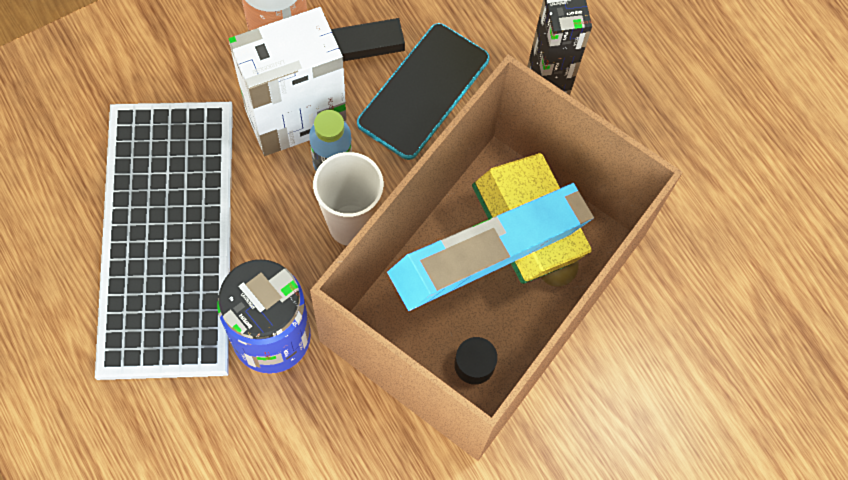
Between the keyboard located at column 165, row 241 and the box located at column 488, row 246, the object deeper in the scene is the keyboard.
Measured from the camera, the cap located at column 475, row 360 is 1.2 meters away.
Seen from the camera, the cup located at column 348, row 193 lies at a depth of 1.2 meters.
